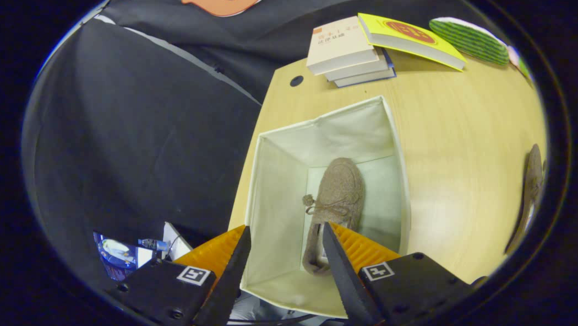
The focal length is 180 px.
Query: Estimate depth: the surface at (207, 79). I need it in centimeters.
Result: 75.9 cm or so.
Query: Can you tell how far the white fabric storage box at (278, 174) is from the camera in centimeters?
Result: Looks like 30.3 cm.
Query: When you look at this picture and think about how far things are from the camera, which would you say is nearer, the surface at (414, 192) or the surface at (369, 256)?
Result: The surface at (369, 256) is closer.
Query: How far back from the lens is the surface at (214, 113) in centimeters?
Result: The depth is 83.0 cm.
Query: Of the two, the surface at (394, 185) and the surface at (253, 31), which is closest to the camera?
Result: The surface at (394, 185) is nearer the lens.
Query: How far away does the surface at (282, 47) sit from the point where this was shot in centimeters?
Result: It's 61.4 cm away.
